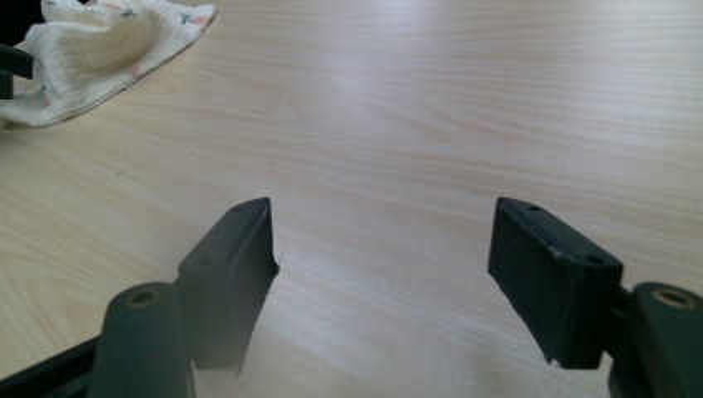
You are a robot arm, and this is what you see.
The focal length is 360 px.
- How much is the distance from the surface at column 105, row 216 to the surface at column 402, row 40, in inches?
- 9.5 inches
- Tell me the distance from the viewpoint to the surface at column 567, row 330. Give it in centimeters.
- 6.9 centimeters
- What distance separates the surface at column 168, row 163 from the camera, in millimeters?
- 245 millimeters
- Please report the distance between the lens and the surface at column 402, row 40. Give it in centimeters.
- 27.8 centimeters
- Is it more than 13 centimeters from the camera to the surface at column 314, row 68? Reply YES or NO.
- YES
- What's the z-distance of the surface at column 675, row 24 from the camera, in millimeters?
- 221 millimeters
